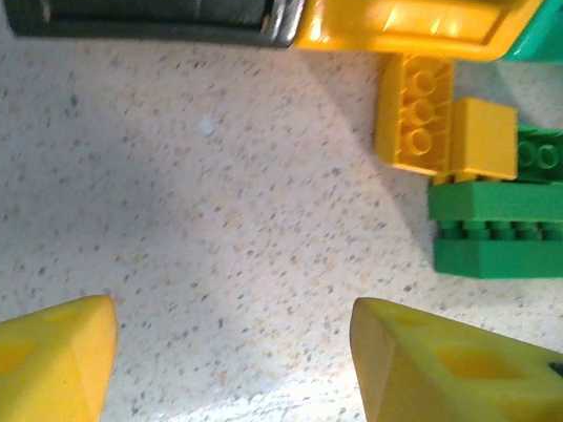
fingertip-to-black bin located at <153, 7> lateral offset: left by 3.3 cm
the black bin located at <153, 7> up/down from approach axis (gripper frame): up by 5.6 cm
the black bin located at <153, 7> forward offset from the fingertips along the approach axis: 11.2 cm
